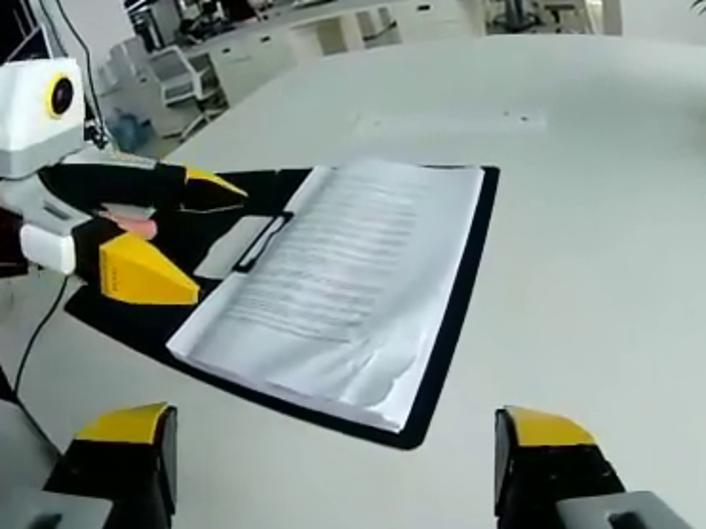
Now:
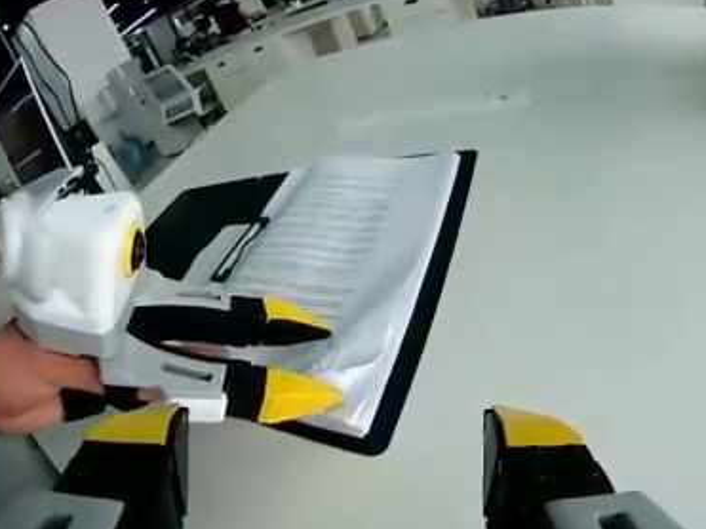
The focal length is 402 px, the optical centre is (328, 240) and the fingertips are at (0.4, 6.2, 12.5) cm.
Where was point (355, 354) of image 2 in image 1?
[389, 353]
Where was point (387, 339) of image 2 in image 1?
[420, 341]
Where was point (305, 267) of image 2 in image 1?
[333, 263]
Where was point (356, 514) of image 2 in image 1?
[391, 505]
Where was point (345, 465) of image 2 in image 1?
[379, 458]
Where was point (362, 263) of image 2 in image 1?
[392, 265]
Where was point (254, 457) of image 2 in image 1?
[283, 447]
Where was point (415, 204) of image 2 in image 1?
[443, 214]
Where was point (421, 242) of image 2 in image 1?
[450, 251]
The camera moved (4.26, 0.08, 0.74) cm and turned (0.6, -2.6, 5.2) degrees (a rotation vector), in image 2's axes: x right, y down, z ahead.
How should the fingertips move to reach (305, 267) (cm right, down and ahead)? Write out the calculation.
Match in image 1: (333, 263)
Lens distortion: small
Without the rotation = (333, 263) rotated by (-0.6, 2.6, -5.2) degrees = (354, 266)
Disparity in x = 354 - 305 = 49 px
Pixels from centre = 354 - 328 = 26 px
Depth = (focal length * move right - pixels from centre * move ahead) / disparity = (402 * 4.26 - 26 * 0.74) / 49 = (1712.52 - 19.24) / 49 = 1693.28 / 49 = 34.6 cm
Right of the camera = (x - centre x) * depth / focal length = (305 - 328) * 34.6 / 402 = -2.0 cm
Down from the camera = (y - centre y) * depth / focal length = (267 - 240) * 34.6 / 402 = 2.3 cm
Offset = (right, down, depth) - fingertips = (-2.0, 2.3, 34.6) - (0.4, 6.2, 12.5) = (-2.4, -3.9, 22.1) cm
Between the fingers? no
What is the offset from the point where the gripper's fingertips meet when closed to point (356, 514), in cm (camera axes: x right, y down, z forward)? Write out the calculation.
Match in image 1: (391, 505)
Lens distortion: too large to triangulate
Depth ~ 17.5 cm
Right of the camera ~ 1.5 cm
Down from the camera ~ 14.4 cm
Offset = (right, down, depth) - fingertips = (1.5, 14.4, 17.5) - (0.4, 6.2, 12.5) = (1.1, 8.2, 5.0) cm
Between the fingers? no
